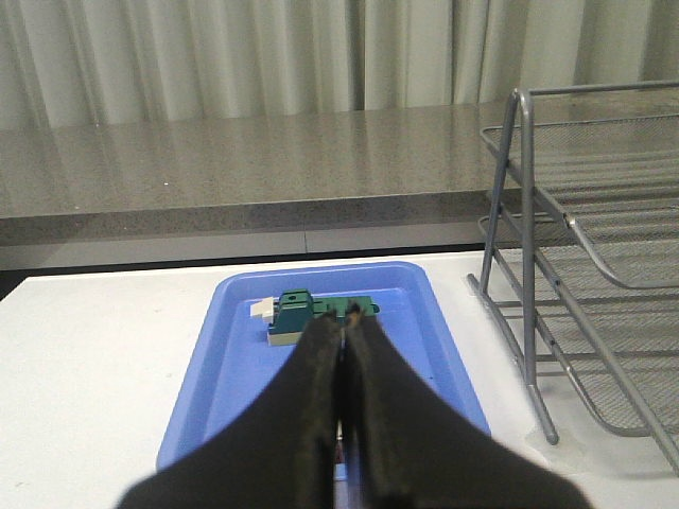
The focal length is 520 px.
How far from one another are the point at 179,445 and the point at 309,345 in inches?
14.89

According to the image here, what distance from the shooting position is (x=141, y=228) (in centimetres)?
74.6

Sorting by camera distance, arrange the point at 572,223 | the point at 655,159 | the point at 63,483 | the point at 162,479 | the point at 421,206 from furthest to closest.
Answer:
the point at 421,206, the point at 655,159, the point at 63,483, the point at 572,223, the point at 162,479

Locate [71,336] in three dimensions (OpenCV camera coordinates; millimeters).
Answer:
(-321, 126, 626)

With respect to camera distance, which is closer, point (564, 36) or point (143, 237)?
point (143, 237)

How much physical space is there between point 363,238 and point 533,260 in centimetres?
33.4

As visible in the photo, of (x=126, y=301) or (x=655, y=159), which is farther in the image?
(x=126, y=301)

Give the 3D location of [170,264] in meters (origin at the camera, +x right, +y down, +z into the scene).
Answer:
(-0.253, 0.050, 0.776)

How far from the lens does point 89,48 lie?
1205 mm

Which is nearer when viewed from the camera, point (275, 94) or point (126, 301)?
point (126, 301)

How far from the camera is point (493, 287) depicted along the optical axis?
0.645 m

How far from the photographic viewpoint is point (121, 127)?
4.064ft

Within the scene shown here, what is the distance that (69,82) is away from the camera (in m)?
1.245

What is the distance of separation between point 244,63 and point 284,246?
60.5 cm

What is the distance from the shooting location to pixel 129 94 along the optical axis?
1.253 metres

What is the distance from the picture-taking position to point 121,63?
122.2 centimetres

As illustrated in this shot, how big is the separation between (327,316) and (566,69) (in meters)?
1.269

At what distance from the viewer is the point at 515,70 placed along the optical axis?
1248 millimetres

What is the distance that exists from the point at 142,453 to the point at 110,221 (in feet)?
1.255

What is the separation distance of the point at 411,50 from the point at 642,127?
2.096 ft

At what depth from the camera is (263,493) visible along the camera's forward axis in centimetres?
5.8

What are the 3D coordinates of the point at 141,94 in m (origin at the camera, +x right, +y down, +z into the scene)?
(-0.481, -0.330, 1.267)

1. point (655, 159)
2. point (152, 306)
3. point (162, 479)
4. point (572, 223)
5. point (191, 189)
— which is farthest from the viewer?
point (191, 189)
